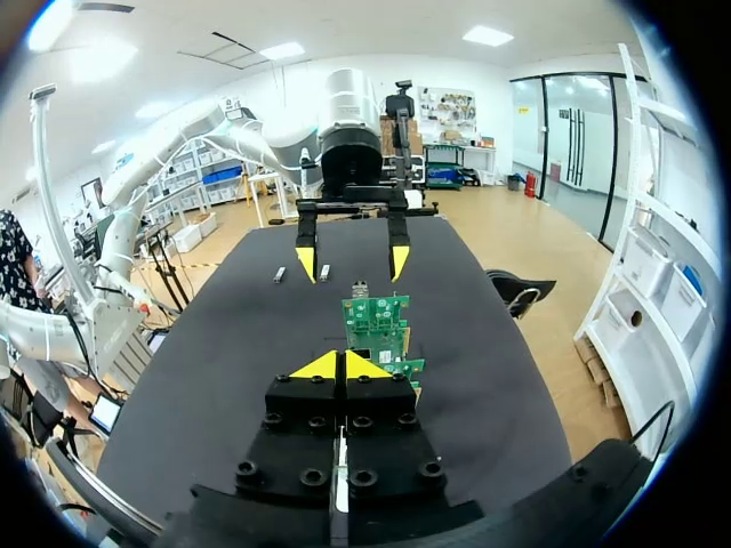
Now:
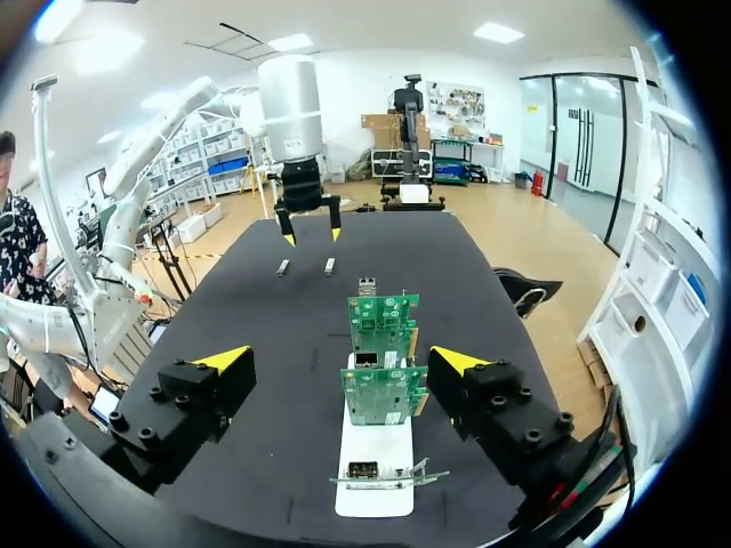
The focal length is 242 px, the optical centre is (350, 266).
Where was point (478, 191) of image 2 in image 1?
[471, 194]
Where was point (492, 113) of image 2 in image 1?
[484, 116]
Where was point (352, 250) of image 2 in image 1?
[347, 256]
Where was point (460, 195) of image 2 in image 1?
[453, 199]
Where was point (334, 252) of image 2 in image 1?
[329, 259]
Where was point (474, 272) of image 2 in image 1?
[467, 274]
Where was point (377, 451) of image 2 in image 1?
hidden
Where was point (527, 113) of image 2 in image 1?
[518, 115]
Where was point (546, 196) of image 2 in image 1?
[539, 197]
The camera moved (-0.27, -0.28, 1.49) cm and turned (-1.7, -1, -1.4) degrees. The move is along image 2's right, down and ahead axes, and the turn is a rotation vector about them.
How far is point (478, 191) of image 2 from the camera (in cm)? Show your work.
Match in image 1: (471, 194)
Lens distortion: too large to triangulate
Depth ≈ 313.8 cm
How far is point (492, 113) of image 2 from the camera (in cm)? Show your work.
Match in image 1: (484, 116)
Lens distortion: too large to triangulate
Depth ≈ 302.6 cm
